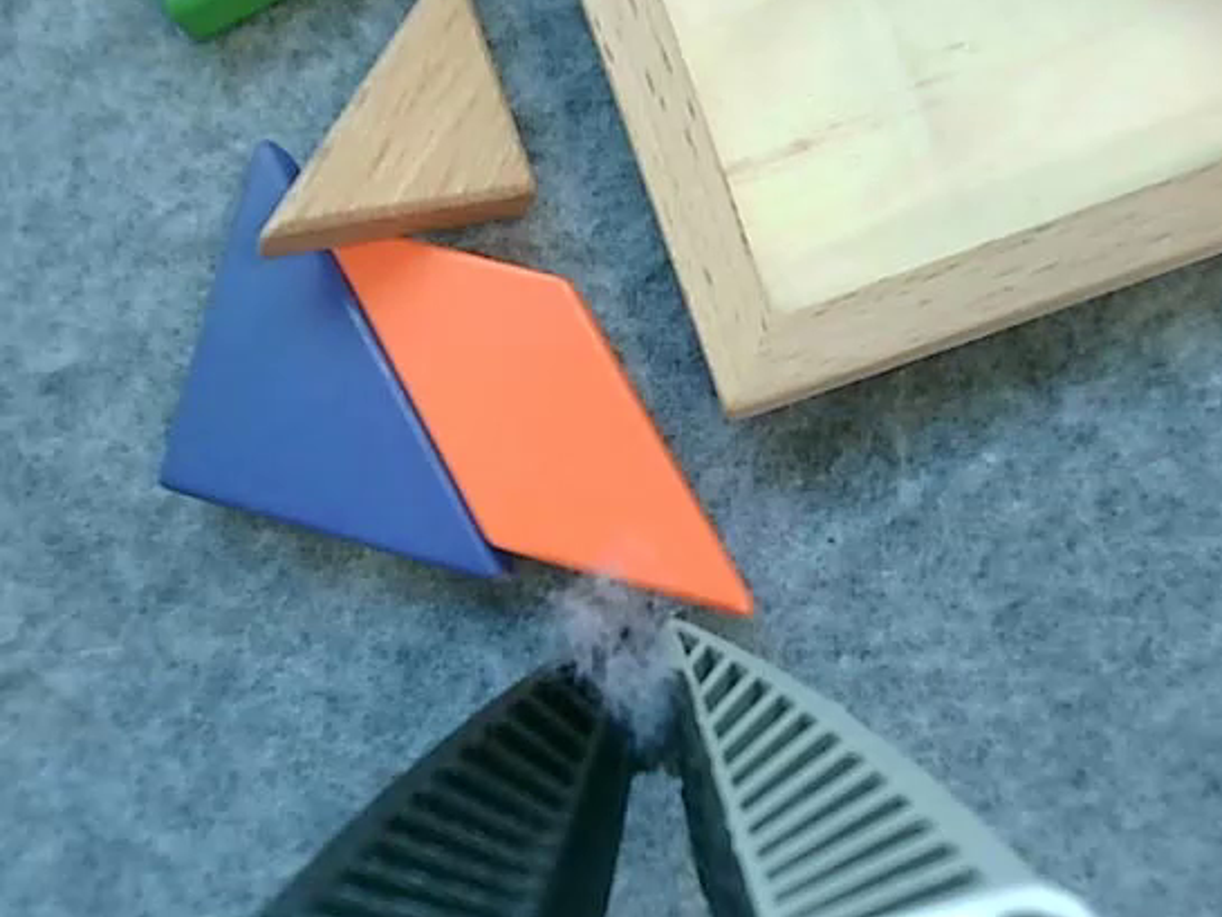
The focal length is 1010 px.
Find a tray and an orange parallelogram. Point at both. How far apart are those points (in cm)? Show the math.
Tray: pixel (987, 153), depth ≈ 13.0 cm
Orange parallelogram: pixel (528, 422), depth ≈ 12.7 cm
Gap across the image ≈ 6.8 cm
Depth gap = 13.0 − 12.7 = 0.3 cm
Straight-line distance = √(gap across the image² + depth gap²) = √(6.8² + 0.3²) = 6.8 cm
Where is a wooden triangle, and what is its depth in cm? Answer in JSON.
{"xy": [415, 133], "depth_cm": 12.6}
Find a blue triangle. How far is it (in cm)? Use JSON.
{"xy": [294, 400], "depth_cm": 12.9}
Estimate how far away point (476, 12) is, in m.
0.14
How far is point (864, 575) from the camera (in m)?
0.13
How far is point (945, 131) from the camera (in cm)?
13.1
